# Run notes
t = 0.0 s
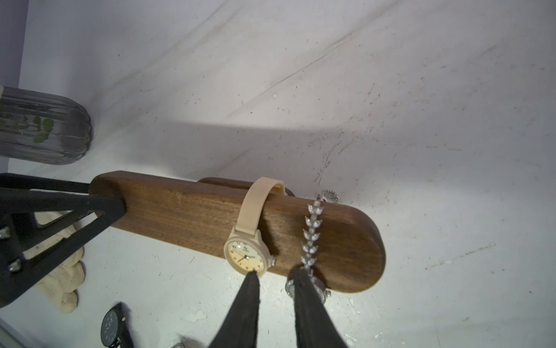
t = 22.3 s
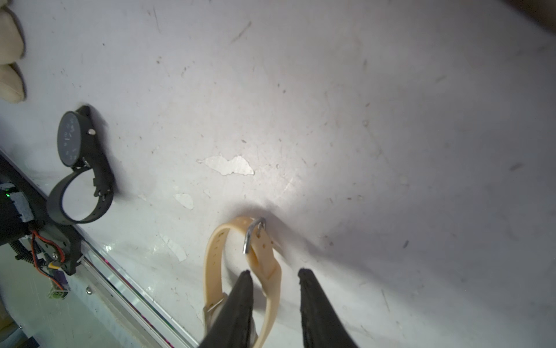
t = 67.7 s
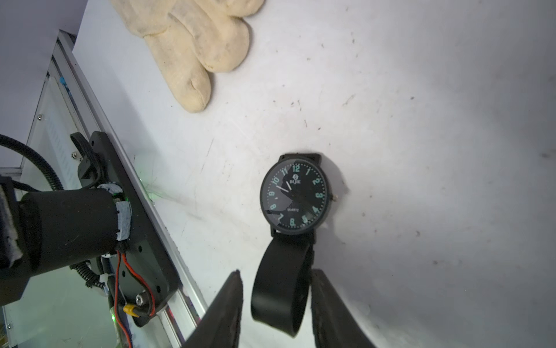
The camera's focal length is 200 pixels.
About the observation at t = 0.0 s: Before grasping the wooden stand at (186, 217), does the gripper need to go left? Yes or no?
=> yes
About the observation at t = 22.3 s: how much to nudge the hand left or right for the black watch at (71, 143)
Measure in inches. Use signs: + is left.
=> 6.1
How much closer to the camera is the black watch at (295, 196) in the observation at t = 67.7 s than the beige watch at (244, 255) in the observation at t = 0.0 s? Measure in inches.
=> 0.8
